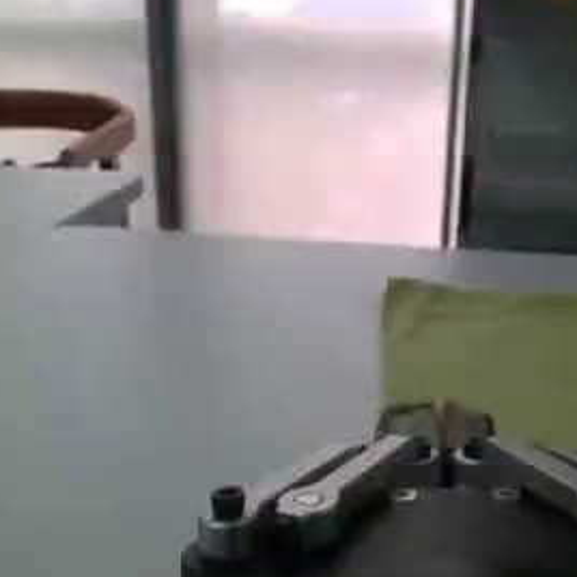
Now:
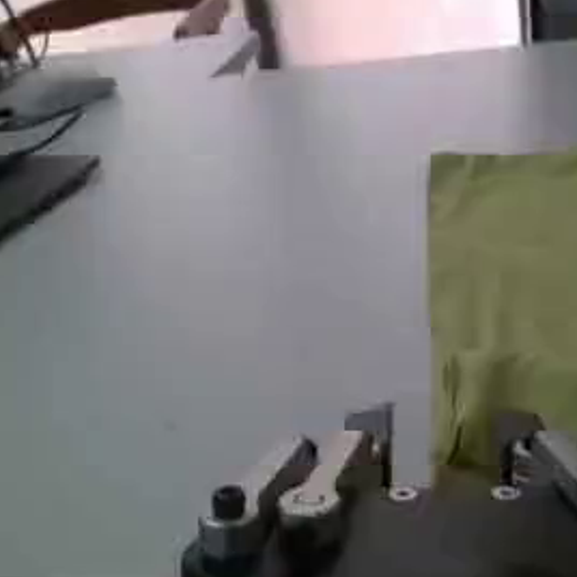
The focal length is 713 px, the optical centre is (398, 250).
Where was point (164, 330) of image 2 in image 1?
out of view
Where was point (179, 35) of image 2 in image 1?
[61, 159]
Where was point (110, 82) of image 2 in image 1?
out of view
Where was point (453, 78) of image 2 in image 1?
[369, 281]
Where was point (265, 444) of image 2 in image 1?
out of view
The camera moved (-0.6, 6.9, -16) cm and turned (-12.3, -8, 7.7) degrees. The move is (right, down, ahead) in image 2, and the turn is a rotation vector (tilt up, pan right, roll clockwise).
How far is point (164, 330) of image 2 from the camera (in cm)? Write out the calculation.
In image 1: out of view, so can't triangulate
Depth by eye ≈ 35.2 cm
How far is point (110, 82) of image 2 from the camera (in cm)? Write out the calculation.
In image 1: out of view, so can't triangulate
Depth by eye ≈ 75.5 cm
